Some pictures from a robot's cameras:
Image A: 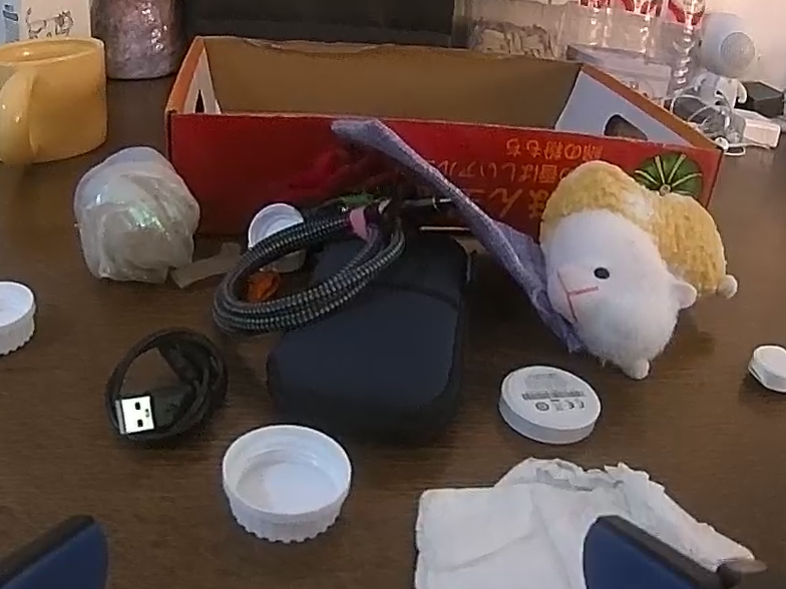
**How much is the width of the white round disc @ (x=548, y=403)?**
0.041 m

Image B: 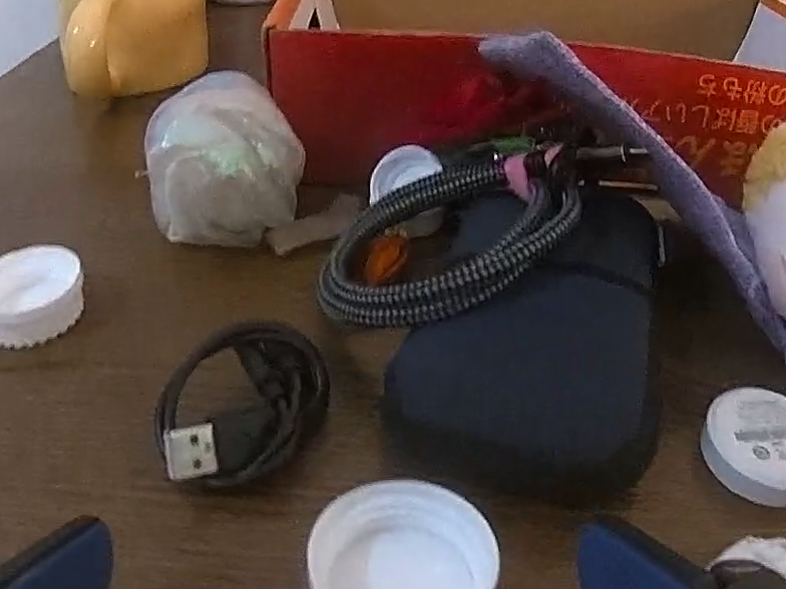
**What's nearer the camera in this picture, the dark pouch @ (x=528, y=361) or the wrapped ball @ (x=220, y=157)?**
the dark pouch

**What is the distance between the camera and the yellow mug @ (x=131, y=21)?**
0.403 m

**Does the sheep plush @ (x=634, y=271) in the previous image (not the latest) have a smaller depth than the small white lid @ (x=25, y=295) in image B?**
no

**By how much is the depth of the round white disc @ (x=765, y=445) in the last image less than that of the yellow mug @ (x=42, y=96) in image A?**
0.283 m

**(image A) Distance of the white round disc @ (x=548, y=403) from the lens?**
0.289 m

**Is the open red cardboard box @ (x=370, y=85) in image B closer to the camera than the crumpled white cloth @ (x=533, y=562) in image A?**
no

